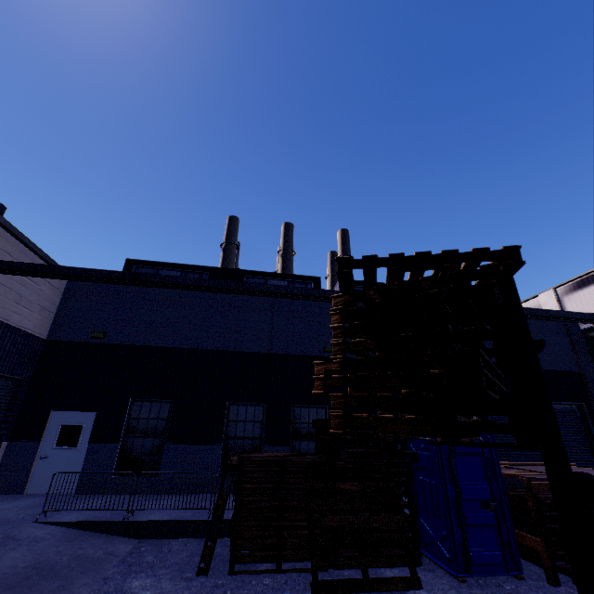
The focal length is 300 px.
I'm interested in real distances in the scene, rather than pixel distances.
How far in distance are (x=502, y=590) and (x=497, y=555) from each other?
648 millimetres

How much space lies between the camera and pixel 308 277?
691 inches

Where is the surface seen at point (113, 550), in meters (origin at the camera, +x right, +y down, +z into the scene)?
(-3.95, 5.48, 6.41)

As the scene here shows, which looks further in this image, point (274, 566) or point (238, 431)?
point (238, 431)

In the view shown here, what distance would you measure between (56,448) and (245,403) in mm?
6448

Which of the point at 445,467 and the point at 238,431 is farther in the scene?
the point at 238,431

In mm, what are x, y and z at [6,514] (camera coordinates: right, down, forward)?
(-7302, 5462, 7453)

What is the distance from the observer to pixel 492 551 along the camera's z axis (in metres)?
5.91

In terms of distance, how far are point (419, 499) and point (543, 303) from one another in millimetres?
15868

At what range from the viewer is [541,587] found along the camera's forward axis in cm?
545

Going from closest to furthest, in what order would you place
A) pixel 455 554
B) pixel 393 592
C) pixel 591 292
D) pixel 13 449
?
pixel 393 592, pixel 455 554, pixel 13 449, pixel 591 292

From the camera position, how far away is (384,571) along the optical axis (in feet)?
19.4

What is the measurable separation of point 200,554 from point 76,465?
6424 mm

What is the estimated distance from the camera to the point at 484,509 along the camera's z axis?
621cm

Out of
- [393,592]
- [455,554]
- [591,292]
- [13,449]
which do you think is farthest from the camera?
[591,292]

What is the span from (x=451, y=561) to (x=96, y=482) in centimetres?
1055

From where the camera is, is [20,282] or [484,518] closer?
[484,518]

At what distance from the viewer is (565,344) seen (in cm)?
1484

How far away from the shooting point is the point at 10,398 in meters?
10.1

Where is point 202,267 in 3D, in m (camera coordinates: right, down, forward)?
(-5.31, -1.65, 16.73)

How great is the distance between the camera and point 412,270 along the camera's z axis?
11.2ft

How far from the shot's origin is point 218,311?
12.8m

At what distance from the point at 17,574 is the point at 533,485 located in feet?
31.7
